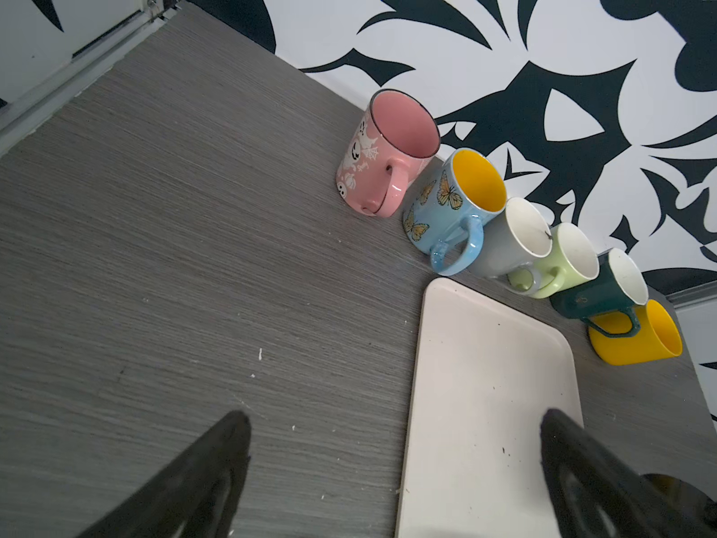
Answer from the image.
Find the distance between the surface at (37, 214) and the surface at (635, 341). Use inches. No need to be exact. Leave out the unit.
28
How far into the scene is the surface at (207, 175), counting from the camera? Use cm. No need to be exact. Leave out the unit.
33
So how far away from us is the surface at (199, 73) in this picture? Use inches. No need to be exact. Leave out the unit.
15
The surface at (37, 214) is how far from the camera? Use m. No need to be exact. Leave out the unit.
0.26
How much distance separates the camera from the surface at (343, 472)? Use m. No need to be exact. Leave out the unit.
0.27
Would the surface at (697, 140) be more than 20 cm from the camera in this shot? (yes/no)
Yes.
